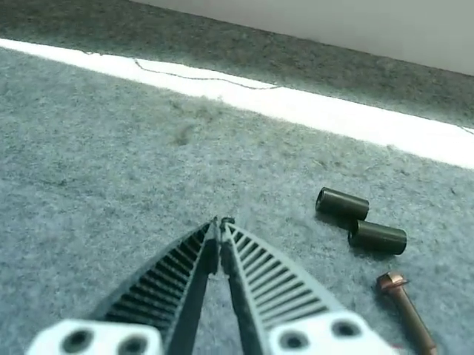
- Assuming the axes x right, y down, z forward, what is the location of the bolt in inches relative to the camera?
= (3.7, 2.6, 8.1)
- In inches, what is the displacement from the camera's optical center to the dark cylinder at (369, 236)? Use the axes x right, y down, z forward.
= (3.5, 1.6, 8.9)
